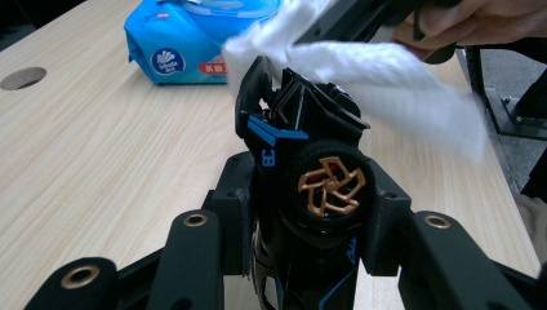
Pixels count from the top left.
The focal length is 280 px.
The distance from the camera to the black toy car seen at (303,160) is 0.074 meters.
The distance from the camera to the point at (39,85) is 0.332 meters.
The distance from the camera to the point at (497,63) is 1.417 meters.
